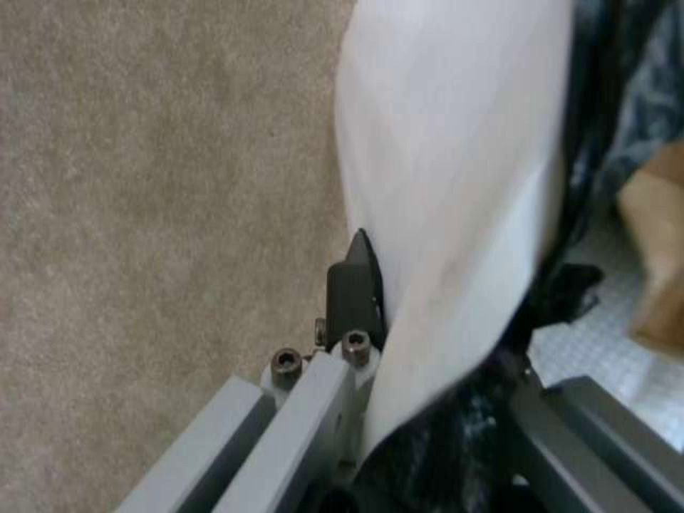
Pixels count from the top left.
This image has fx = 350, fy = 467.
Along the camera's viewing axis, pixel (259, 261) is 420 mm out.
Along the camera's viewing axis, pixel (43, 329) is 306 mm out.
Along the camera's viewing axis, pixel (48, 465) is 310 mm out.
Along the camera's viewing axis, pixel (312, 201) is 466 mm out.
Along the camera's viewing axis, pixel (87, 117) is 319 mm out.
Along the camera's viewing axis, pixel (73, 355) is 319 mm out.
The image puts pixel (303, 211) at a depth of 458 mm.
